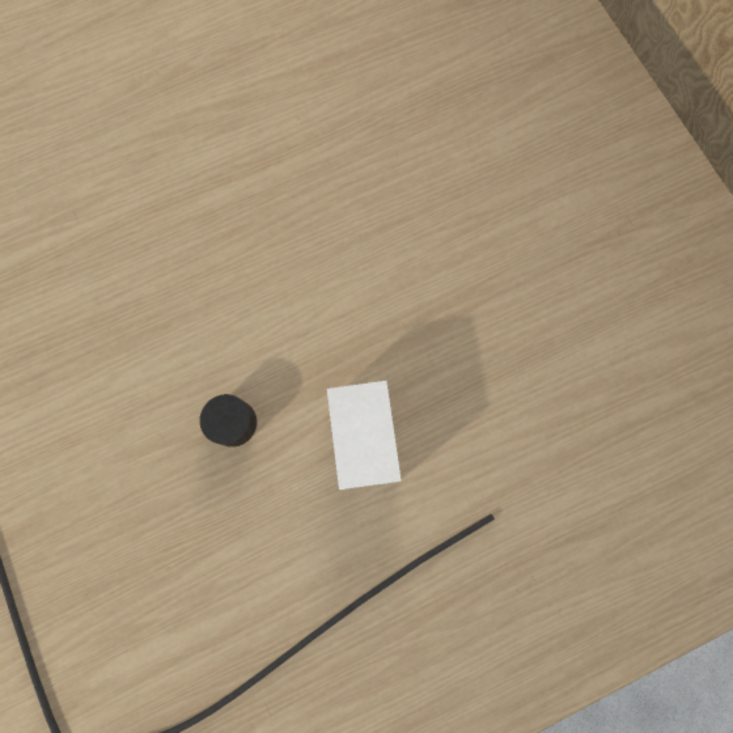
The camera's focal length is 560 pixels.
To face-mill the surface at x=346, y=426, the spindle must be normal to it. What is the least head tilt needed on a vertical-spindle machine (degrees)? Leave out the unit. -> 0
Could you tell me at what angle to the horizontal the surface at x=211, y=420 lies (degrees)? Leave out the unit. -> 0
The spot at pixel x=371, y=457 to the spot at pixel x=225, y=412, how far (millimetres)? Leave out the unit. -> 111
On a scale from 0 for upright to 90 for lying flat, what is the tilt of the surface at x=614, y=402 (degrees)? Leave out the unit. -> 90
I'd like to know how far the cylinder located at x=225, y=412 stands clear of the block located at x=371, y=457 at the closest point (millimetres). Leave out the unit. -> 58
